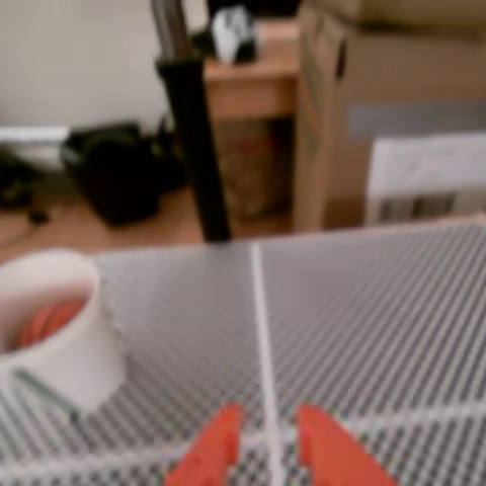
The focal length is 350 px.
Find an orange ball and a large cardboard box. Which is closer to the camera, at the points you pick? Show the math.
Orange ball: pixel (48, 322), depth ≈ 25.3 cm
Large cardboard box: pixel (446, 111), depth ≈ 45.9 cm
Comparison: 25.3 < 45.9
Answer: orange ball
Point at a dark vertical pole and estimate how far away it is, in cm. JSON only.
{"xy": [189, 132], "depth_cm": 30.9}
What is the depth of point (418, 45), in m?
0.406
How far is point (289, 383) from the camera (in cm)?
27.2
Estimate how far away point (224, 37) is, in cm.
105.2
